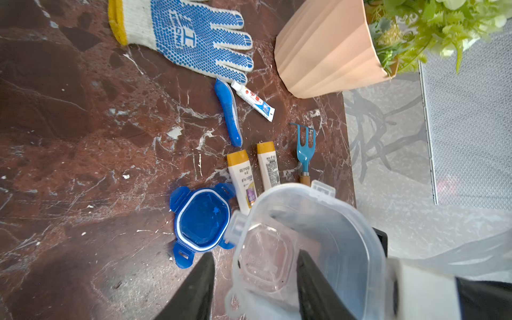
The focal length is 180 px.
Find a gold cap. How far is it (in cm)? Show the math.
Position in the image: (237, 158)
Edge pixels: (227, 160), (247, 155)
Span in pixels = sqrt((247 - 227)^2 + (160 - 155)^2) = 21 px
Actual span: about 3.4 cm
Distance = focal length * actual span / span in pixels = 180 * 3.4 / 21 = 29.1 cm
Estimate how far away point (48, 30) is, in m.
0.180
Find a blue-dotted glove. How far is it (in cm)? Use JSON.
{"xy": [187, 29], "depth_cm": 26.2}
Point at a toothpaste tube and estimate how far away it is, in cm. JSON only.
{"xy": [249, 97], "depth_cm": 32.4}
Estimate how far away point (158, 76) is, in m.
0.242
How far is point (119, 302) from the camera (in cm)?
20.0
